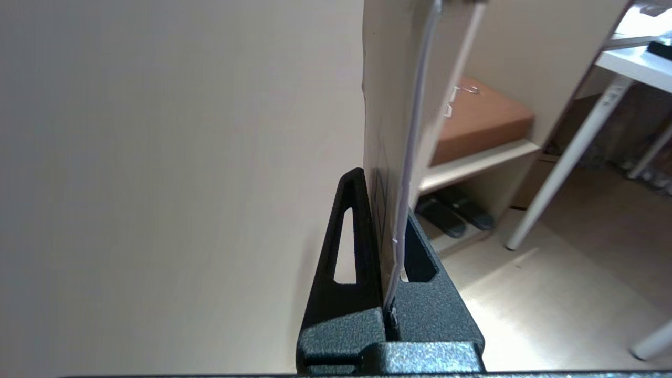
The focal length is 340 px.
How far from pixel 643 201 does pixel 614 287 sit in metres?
0.646

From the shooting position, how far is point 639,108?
1521mm

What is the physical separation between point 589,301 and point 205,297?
125.1 cm

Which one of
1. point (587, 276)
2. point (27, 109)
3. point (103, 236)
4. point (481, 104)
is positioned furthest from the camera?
point (587, 276)

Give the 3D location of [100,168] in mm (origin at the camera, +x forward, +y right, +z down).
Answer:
(276, -194, -22)

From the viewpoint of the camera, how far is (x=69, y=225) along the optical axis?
287 mm

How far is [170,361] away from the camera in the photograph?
0.480 meters

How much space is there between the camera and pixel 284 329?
630 millimetres

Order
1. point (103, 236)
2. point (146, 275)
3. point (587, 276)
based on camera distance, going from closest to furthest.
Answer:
1. point (103, 236)
2. point (146, 275)
3. point (587, 276)

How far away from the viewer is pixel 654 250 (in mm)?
1337

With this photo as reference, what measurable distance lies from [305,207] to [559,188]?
5.009ft

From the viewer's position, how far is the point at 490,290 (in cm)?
113.8

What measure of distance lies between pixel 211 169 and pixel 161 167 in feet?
0.155

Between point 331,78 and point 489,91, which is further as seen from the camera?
point 489,91

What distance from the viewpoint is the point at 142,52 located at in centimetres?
24.7

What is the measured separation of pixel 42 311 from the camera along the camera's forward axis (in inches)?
12.51

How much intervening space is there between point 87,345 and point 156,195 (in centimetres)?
20.4

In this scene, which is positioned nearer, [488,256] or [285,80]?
[285,80]

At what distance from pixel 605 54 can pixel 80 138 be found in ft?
3.547

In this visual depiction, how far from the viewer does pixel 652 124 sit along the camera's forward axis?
1.549 metres

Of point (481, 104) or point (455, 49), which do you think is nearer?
point (455, 49)

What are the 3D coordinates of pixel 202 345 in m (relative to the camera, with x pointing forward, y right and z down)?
(0.504, -0.200, 0.222)

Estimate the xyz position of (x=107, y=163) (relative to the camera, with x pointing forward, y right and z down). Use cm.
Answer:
(27.7, -18.8, -2.6)
